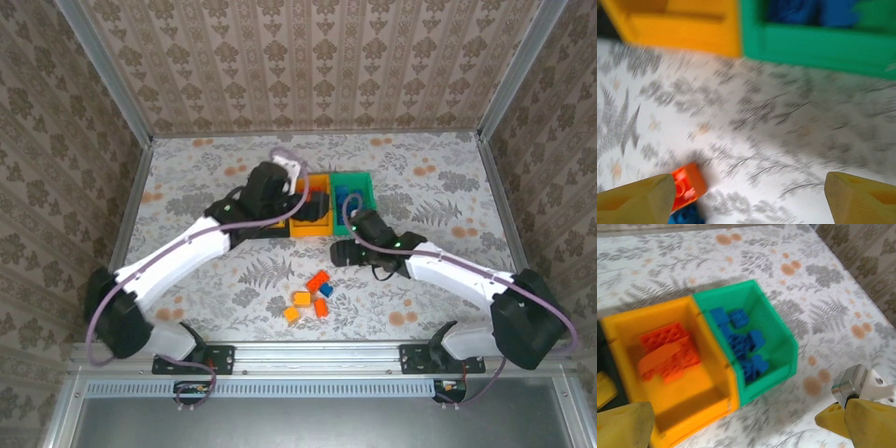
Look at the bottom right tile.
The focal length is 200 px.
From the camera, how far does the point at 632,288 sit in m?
0.362

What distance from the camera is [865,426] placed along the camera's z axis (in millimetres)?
79

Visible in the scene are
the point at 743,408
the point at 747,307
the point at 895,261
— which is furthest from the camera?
the point at 895,261

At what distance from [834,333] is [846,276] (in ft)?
0.745

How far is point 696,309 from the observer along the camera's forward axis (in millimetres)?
291

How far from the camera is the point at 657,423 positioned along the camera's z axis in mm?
271

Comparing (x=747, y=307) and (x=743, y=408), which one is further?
(x=747, y=307)

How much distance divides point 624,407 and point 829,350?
0.425 metres

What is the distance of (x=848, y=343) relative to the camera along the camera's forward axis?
464 mm

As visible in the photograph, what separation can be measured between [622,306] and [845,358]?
0.462 meters

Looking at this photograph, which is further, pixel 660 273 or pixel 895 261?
pixel 895 261

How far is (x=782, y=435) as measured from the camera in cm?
32.2

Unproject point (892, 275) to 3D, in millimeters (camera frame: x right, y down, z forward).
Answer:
(416, -174, 562)

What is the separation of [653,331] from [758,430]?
0.738 feet

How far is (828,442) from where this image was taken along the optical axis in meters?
0.339

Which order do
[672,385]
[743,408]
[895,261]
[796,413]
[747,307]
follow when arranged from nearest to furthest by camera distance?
[672,385] < [743,408] < [796,413] < [747,307] < [895,261]

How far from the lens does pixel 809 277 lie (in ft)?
1.745

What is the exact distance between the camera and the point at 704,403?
304mm

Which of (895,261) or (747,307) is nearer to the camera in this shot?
(747,307)

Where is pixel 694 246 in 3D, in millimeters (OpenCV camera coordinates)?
(-121, -210, 458)

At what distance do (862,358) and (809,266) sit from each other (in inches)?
11.06

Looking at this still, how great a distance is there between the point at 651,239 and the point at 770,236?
31.8 cm

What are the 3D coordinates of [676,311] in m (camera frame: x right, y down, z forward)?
(-0.105, -0.038, 0.296)
